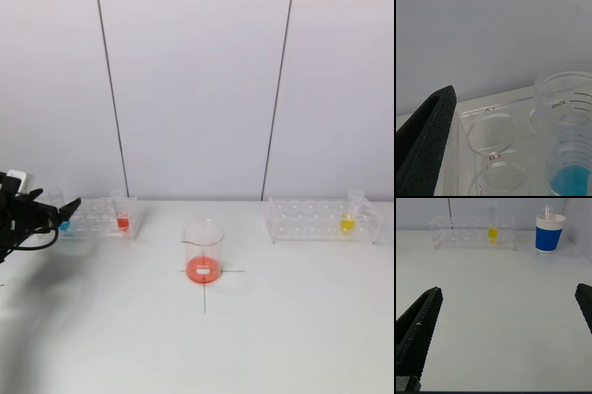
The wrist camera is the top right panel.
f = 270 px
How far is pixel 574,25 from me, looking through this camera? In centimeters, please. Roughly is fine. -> roughly 25 cm
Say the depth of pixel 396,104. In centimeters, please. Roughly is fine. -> roughly 29 cm
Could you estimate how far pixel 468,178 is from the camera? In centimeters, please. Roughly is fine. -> roughly 19 cm
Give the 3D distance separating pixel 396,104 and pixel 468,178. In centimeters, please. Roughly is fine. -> roughly 14 cm
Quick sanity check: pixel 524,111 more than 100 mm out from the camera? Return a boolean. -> true
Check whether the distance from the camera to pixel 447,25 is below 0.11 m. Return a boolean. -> false
